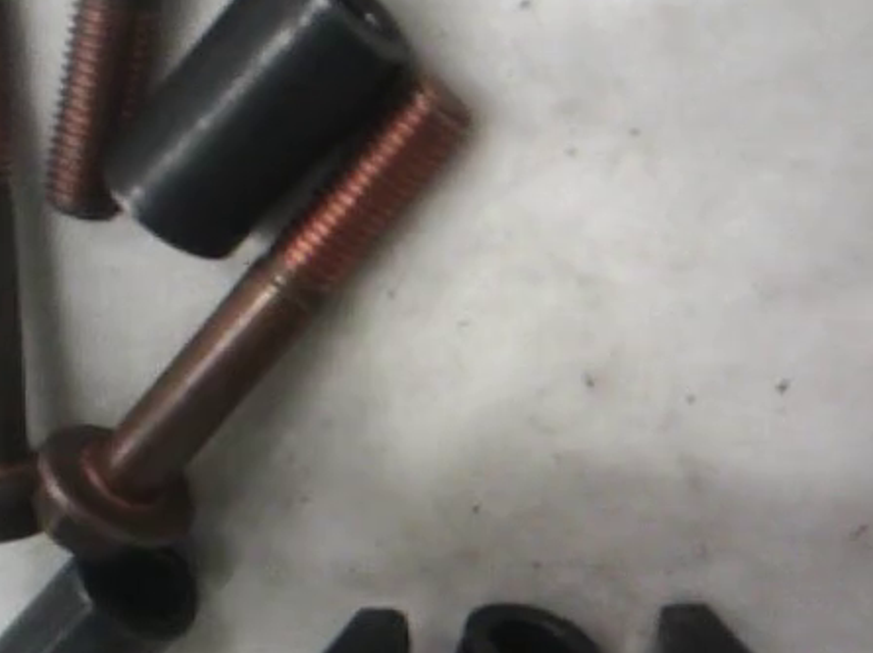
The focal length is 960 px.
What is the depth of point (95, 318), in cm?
13.3
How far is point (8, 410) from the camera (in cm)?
12.9
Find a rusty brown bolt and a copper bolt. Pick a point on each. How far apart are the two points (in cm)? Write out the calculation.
Rusty brown bolt: at (114, 493), depth ≈ 12.2 cm
Copper bolt: at (114, 12), depth ≈ 11.4 cm
Gap across the image ≈ 5.7 cm
Depth gap = 12.2 - 11.4 = 0.8 cm
Total distance = √(gap across the image² + depth gap²) = √(5.7² + 0.8²) = 5.8 cm
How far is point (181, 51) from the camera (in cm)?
12.0
